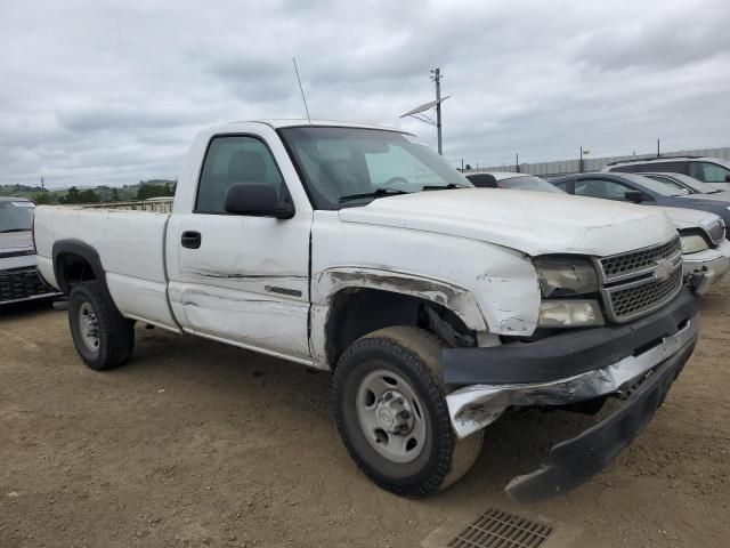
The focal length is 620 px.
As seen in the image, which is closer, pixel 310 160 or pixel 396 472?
pixel 396 472

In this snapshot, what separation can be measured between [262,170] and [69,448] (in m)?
2.21

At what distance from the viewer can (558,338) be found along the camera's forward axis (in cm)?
268

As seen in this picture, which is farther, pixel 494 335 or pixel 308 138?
pixel 308 138

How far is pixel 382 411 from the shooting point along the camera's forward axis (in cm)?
317

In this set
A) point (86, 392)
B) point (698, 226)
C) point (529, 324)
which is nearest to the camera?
point (529, 324)

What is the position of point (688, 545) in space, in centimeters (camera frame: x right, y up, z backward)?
(144, -120, -276)

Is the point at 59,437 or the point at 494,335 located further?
the point at 59,437

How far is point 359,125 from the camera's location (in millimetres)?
4512

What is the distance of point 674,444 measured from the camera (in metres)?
3.69

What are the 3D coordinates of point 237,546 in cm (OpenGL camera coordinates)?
(-60, -128, -293)

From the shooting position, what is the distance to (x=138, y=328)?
293 inches

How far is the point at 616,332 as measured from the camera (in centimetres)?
276

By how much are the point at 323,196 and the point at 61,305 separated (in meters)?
3.79

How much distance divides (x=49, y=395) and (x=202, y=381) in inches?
48.0

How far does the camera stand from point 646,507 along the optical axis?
3059 mm

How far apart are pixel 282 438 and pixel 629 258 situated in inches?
95.0

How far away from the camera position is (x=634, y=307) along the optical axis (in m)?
2.94

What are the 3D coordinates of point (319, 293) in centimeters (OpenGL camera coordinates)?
(-25, -11, -345)

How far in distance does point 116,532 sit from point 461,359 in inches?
75.1

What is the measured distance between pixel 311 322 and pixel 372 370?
1.78 feet

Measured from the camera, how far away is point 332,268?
3.34m

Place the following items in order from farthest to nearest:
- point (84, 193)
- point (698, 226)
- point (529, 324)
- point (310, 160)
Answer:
point (84, 193), point (698, 226), point (310, 160), point (529, 324)
